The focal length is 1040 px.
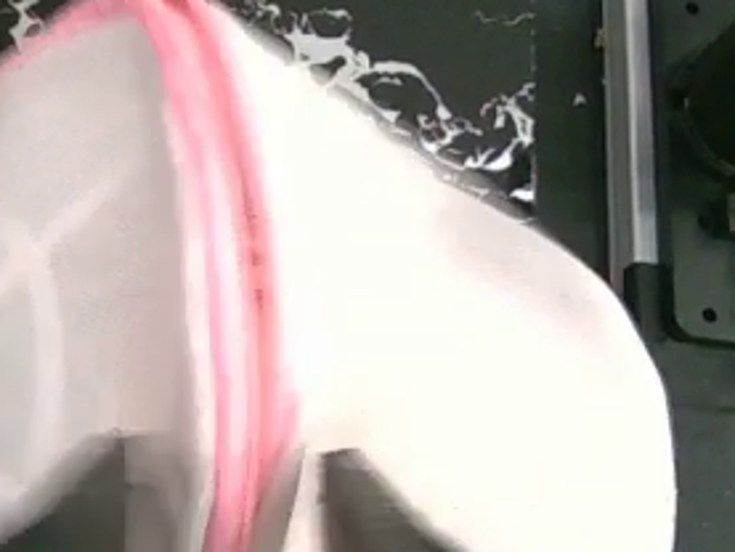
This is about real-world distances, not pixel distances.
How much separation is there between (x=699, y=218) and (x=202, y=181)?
331 mm

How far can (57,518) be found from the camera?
10.5cm

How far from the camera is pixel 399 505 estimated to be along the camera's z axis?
118 mm

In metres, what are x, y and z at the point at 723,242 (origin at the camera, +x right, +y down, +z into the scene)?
(0.142, -0.013, 0.438)

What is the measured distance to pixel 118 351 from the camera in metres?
0.152

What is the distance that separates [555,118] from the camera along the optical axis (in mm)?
466

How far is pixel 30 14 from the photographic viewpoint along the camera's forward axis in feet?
1.328

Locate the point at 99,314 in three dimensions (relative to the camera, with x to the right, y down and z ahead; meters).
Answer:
(-0.041, 0.006, 0.157)

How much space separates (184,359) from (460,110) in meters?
0.314

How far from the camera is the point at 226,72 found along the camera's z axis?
0.517 feet

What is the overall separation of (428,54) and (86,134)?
0.959 ft

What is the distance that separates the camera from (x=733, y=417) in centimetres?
42.0

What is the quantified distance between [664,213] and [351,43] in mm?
145

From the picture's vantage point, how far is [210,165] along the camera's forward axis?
5.84 inches

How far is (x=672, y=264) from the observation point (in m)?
0.428

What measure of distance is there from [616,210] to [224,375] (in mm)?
342

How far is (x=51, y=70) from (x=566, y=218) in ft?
0.989

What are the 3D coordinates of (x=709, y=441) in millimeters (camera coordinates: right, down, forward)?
(131, 65, 414)
